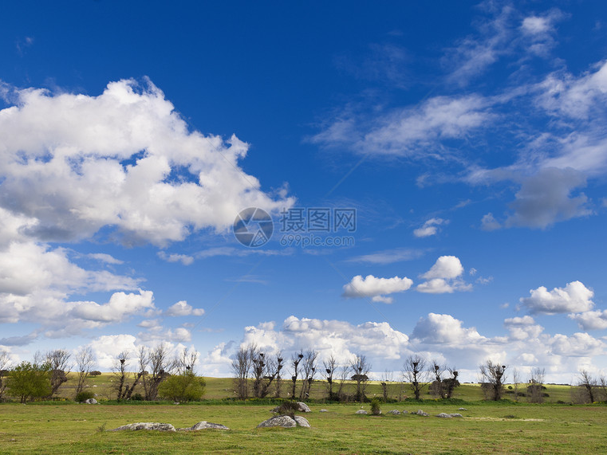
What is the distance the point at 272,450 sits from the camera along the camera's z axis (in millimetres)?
18546

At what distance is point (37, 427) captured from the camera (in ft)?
98.8

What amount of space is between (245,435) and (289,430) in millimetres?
3570

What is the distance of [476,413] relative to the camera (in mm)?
52033

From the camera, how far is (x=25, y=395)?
7040 cm

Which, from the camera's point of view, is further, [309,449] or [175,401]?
[175,401]

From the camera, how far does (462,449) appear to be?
2049 cm

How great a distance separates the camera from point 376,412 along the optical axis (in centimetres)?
4786

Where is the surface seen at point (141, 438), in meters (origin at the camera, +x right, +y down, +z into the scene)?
(-8.88, 11.61, 21.23)

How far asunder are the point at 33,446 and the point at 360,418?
32479 mm

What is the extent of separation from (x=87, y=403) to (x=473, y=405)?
6623 cm

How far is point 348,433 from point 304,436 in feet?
15.8

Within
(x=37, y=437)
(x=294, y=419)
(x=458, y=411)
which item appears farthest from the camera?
(x=458, y=411)

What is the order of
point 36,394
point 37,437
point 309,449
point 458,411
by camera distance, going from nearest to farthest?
point 309,449 → point 37,437 → point 458,411 → point 36,394

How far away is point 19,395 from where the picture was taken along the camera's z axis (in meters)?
73.9

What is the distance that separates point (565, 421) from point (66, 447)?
149 feet

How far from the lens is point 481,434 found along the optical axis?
27835 millimetres

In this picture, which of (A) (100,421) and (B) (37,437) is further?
(A) (100,421)

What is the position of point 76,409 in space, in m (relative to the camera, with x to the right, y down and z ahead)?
(-31.25, 25.08, 53.06)

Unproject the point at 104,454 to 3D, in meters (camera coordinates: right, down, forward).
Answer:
(-8.71, 9.99, 16.95)

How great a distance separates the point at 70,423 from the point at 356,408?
138 ft

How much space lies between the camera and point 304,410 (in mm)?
47942
